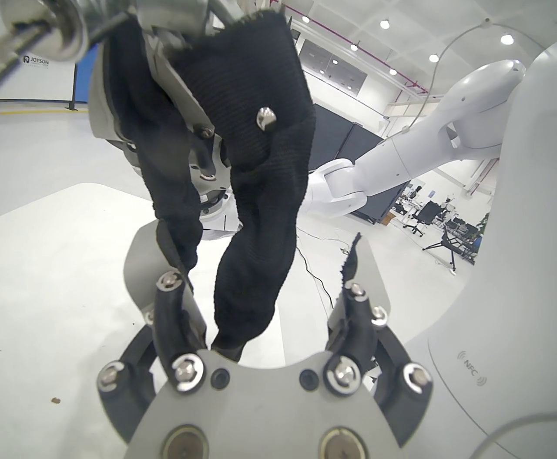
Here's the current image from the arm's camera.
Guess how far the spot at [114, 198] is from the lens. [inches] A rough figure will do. That's 23 in.
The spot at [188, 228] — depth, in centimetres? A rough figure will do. The spot at [188, 228] sits about 11 cm away.
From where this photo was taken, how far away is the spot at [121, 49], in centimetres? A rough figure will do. That's 6 cm.
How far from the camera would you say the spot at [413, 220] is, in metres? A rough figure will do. Its depth is about 5.44 m.
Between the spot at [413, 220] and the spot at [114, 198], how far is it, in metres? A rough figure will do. Estimated: 6.54 m.
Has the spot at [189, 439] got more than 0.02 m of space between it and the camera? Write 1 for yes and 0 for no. 1
